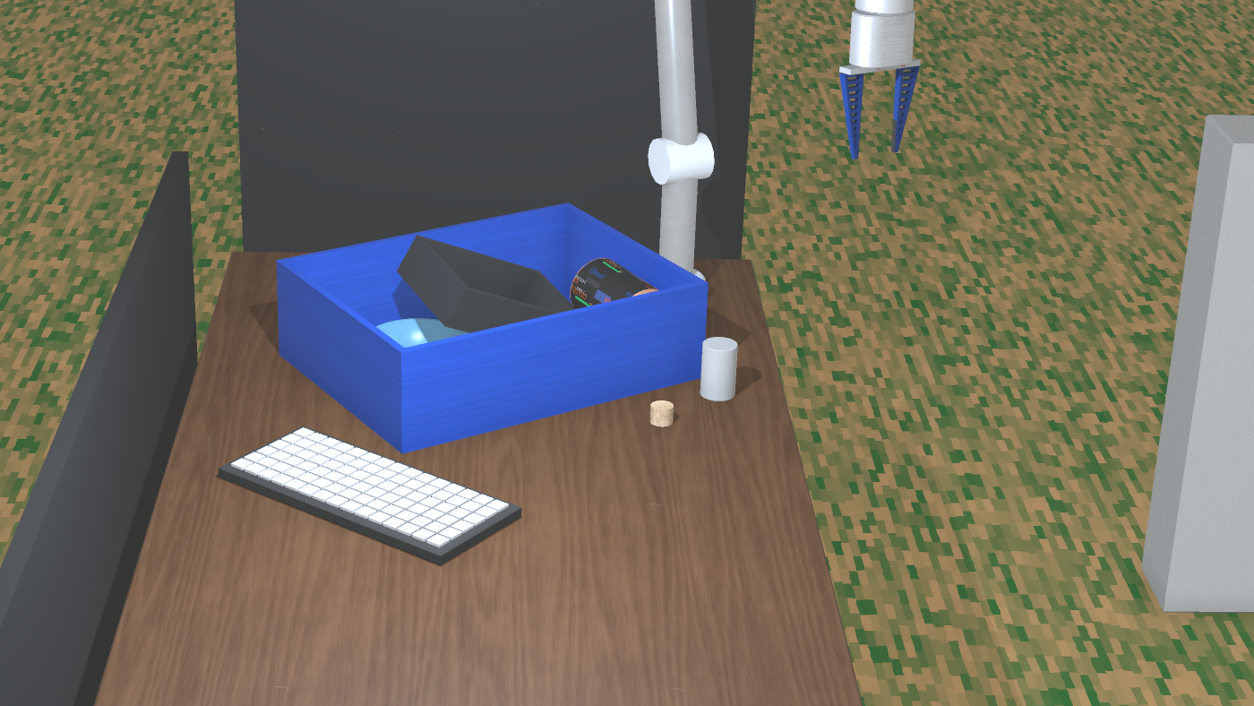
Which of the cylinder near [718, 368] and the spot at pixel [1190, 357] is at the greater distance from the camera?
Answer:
the spot at pixel [1190, 357]
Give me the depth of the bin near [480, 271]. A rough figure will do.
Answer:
about 9ft
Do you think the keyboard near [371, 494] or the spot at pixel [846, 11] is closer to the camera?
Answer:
the keyboard near [371, 494]
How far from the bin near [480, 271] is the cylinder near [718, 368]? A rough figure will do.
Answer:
about 1ft
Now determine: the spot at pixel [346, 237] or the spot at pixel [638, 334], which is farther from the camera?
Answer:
the spot at pixel [346, 237]
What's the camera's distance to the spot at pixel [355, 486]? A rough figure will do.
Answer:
about 8ft
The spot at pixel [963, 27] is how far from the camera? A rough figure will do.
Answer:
about 22ft
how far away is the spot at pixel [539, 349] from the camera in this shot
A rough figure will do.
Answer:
about 8ft
